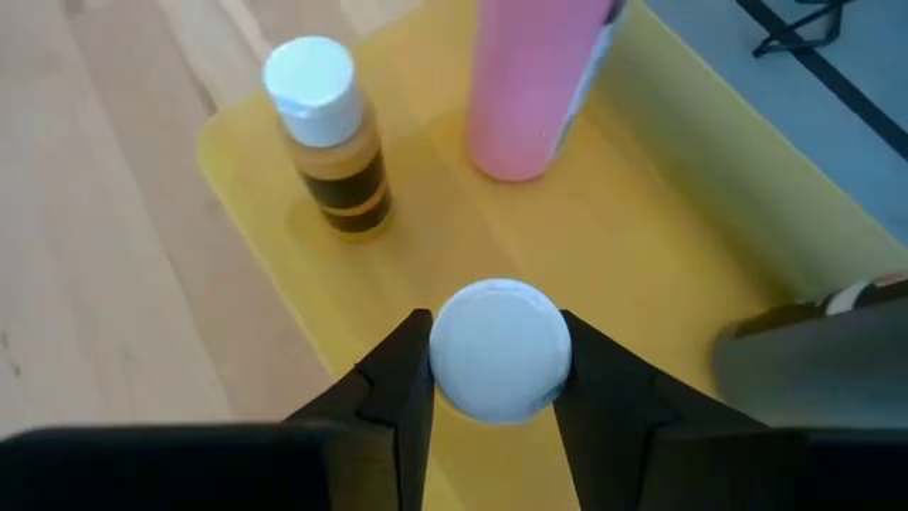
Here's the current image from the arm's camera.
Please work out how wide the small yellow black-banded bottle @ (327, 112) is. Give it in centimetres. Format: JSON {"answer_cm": 3.1}
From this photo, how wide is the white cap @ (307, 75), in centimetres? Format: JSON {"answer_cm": 2.4}
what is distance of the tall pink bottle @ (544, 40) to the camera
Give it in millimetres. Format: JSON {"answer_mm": 147}
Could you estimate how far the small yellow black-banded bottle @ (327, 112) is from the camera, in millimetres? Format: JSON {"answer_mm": 136}
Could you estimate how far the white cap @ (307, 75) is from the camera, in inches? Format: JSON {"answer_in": 5.3}
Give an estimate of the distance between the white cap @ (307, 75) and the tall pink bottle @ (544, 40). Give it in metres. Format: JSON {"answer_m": 0.075}
